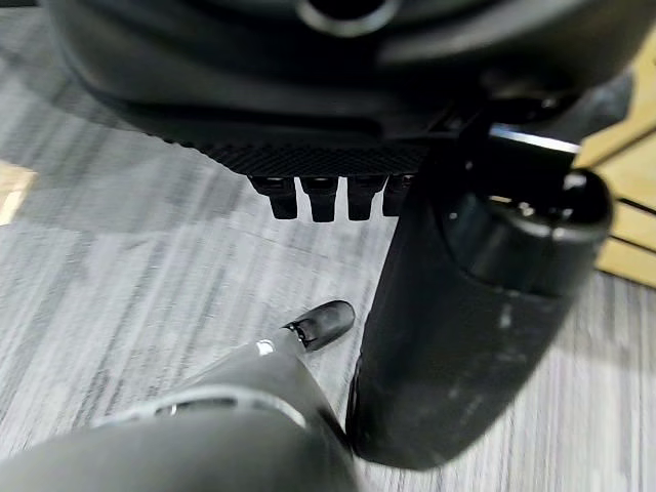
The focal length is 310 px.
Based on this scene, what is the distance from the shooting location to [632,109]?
0.34 metres

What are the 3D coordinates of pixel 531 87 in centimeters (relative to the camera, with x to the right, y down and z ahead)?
(2.7, -2.5, 4.6)

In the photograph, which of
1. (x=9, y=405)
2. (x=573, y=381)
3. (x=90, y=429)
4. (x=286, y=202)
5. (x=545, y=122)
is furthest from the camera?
(x=573, y=381)

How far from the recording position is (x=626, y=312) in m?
0.73

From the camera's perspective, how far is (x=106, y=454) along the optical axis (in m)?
0.06

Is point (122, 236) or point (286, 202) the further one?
point (122, 236)

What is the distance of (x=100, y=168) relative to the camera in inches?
25.22

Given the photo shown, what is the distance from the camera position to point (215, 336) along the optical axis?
22.98 inches

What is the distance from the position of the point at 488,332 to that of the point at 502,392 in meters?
0.02

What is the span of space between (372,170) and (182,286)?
2.018 ft

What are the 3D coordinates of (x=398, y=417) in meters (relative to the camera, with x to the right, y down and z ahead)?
(0.012, 0.036, 0.072)

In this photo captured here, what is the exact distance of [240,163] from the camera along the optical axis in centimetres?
8.2

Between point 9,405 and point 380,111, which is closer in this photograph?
point 380,111

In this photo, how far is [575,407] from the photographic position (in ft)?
2.12

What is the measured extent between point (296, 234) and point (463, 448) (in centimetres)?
61.1

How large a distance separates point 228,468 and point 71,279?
707 mm

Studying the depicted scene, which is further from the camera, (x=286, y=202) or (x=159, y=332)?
(x=159, y=332)

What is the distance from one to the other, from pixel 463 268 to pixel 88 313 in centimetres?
71.7

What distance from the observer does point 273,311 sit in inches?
24.02

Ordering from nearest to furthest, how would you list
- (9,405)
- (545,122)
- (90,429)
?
(545,122) < (90,429) < (9,405)

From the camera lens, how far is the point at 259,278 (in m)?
0.62

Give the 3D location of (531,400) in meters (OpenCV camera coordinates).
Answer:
(0.380, 0.286, 0.634)

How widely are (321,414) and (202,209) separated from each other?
62.6cm
